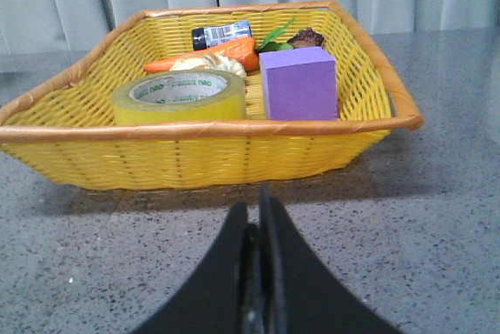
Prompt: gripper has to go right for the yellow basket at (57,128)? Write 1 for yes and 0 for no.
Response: 0

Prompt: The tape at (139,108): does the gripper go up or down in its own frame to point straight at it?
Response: down

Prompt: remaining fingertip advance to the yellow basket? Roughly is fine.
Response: 0.15 meters

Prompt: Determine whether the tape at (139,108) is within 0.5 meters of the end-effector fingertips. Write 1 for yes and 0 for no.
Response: 1

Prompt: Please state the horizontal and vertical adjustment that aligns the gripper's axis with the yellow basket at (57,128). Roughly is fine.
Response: left: 0.12 meters, down: 0.03 meters

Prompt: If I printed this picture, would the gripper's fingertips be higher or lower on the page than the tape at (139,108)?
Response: lower

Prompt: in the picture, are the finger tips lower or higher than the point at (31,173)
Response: lower

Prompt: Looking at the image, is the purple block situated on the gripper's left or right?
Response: right

